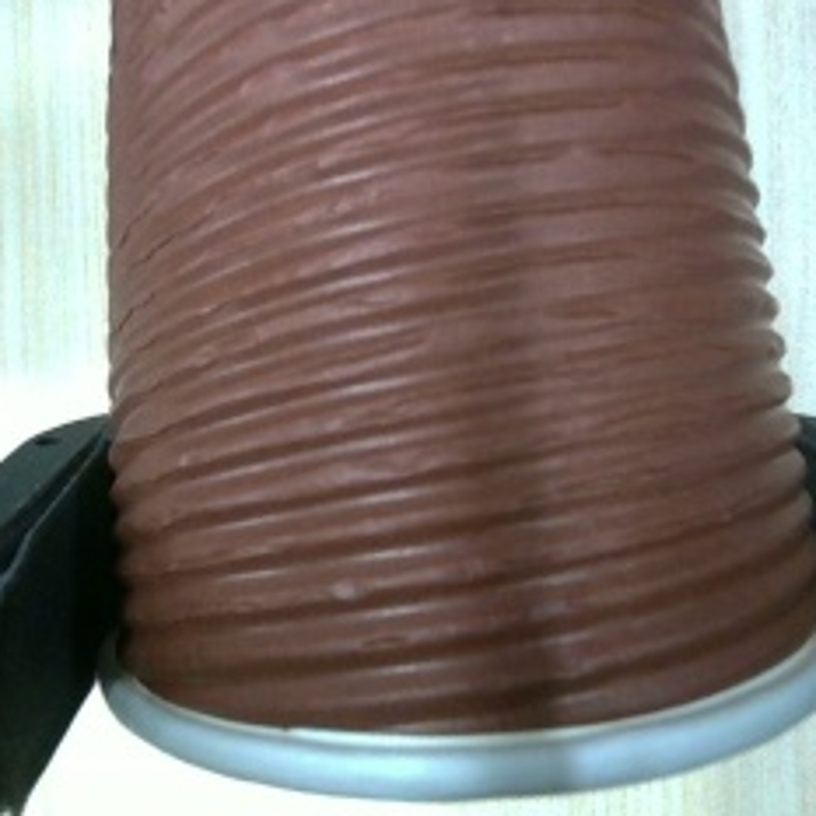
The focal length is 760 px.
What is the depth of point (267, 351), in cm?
6.2
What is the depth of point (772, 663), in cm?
6.5
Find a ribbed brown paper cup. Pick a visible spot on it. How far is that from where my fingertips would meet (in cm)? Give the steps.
Where the fingertips would meet: at (453, 447), depth ≈ 11.4 cm
Ribbed brown paper cup: at (467, 541), depth ≈ 5.8 cm
Forward = object depth - fingertip depth = 5.8 - 11.4 = -5.6 cm
Right of the fingertips ≈ -0.4 cm
Down from the fingertips ≈ 0.4 cm
Total distance = sqrt(forward^2 + right^2 + down^2) = sqrt((-5.6)^2 + (-0.4)^2 + 0.4^2) = 5.6 cm
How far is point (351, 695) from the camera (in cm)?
5.8
